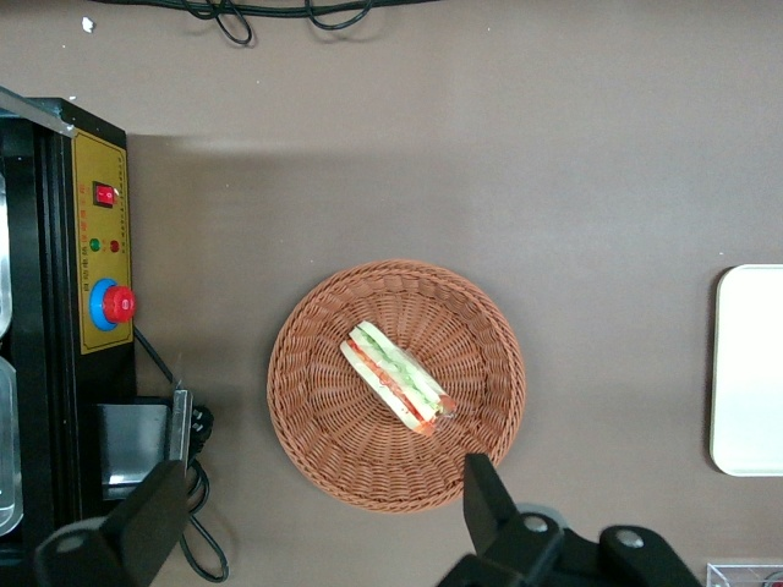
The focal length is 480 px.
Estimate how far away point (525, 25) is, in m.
0.570
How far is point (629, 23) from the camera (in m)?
0.569
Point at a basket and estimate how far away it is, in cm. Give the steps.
Pixel: (338, 433)
Edge pixels: (268, 386), (524, 386)
Span in pixels = 524 - 268 = 256 px
Actual span: about 29.1 cm
Distance = focal length * actual span / span in pixels = 480 * 29.1 / 256 = 54.6 cm
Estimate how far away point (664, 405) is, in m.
0.592
